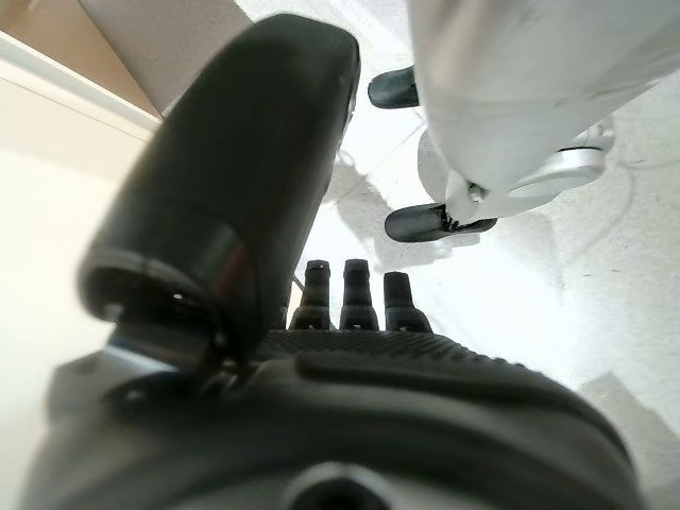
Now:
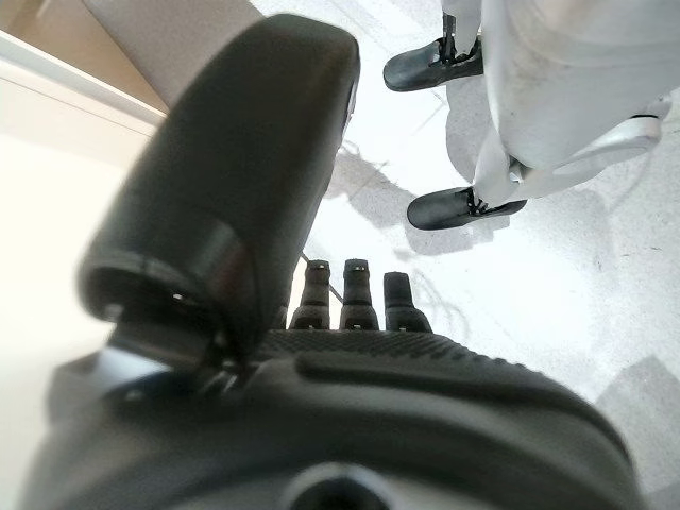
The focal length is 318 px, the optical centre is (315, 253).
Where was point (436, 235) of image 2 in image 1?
[411, 248]
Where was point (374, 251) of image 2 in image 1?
hidden
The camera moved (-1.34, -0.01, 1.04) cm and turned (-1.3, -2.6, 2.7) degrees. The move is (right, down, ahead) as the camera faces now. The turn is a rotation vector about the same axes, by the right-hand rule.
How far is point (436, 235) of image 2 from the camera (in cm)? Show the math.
In image 1: (411, 248)
Lens distortion: small
Corrected for the turn = (411, 248) rotated by (1.3, 2.6, -2.7) degrees = (427, 236)
Parallax in x = 427 - 436 = -9 px, too small to triangulate
Depth ~ 69.5 cm
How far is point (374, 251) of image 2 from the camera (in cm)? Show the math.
In image 1: hidden, so can't triangulate
Depth ~ 75.7 cm
